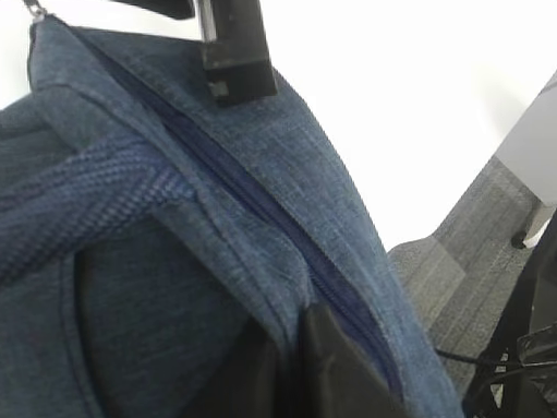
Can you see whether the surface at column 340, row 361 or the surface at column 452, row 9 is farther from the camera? The surface at column 452, row 9
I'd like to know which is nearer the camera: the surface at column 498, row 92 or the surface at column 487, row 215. The surface at column 498, row 92
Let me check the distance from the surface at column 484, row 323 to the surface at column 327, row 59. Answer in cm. Roughly 108.6 centimeters
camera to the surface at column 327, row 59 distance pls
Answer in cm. Roughly 51.7 centimeters
